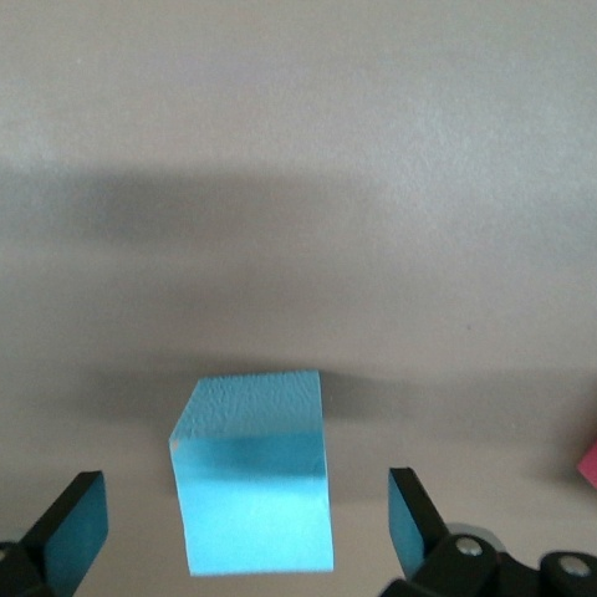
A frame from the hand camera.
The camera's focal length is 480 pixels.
object width the light blue block at (x=253, y=485) = 2.2 inches
the light blue block at (x=253, y=485) depth from viewpoint = 6.9 inches
true length of the light blue block at (x=253, y=485) = 3.2 inches
